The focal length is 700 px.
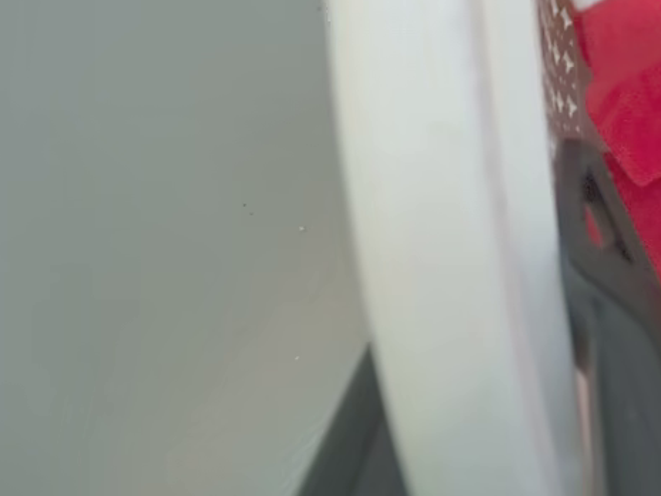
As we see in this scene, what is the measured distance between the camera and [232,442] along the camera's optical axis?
215 millimetres

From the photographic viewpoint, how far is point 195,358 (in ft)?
0.703

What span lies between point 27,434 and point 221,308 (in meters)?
0.065

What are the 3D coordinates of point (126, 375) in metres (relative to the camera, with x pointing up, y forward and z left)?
(-0.034, 0.219, 0.054)

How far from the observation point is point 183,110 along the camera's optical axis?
205mm

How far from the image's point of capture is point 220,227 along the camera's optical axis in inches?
8.22

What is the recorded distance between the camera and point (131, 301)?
0.215 meters

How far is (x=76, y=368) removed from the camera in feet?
0.728

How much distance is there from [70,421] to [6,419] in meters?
0.019

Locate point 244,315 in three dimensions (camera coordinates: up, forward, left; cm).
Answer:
(-1.8, 21.1, 2.3)

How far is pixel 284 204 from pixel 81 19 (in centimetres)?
7.7

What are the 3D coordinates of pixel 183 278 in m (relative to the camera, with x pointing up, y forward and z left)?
(-0.007, 0.212, 0.039)

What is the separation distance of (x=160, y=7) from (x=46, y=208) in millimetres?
65

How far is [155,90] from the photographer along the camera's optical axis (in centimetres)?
20.6

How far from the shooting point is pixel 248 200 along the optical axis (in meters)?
0.207

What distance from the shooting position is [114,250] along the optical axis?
0.214 m
